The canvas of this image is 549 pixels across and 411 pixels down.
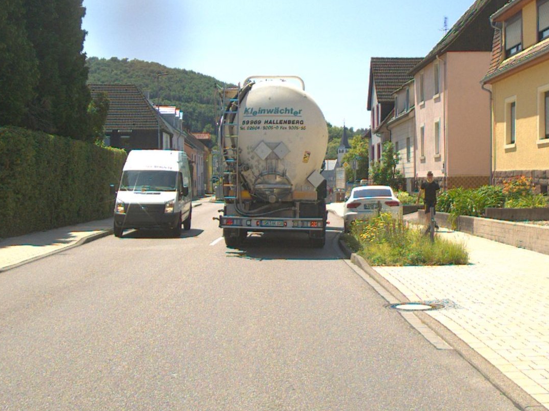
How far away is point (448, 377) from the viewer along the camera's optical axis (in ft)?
21.6

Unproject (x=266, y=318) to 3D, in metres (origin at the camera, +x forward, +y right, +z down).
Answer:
(9.53, -0.09, 1.23)

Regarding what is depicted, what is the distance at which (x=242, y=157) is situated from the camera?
59.8 ft

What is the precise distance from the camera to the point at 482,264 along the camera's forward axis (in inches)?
591

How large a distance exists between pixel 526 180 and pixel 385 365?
17.4m

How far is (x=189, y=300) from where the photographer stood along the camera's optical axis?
436 inches

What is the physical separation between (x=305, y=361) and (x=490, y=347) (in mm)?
1766

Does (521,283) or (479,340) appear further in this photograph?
(521,283)

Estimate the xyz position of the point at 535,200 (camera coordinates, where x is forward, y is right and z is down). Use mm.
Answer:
(23277, 7402, -139)

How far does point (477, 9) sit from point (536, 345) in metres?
34.2

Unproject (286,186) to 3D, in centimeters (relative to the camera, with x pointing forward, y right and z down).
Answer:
(1774, 26, -39)

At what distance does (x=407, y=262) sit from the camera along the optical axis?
50.5ft

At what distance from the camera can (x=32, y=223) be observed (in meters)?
23.7

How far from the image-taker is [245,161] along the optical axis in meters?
18.2

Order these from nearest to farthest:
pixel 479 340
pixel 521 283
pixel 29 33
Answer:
pixel 479 340, pixel 521 283, pixel 29 33

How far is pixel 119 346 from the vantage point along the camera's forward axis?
25.9 ft

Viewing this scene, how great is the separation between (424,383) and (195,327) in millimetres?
3225

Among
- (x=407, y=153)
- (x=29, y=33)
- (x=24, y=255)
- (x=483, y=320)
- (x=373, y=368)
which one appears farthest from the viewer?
(x=407, y=153)

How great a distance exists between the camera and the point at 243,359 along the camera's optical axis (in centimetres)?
741

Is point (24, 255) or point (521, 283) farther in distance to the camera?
point (24, 255)

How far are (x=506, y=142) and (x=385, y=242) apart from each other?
13.8m

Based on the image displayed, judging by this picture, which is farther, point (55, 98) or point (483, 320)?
point (55, 98)

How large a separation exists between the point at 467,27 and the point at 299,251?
23204 mm
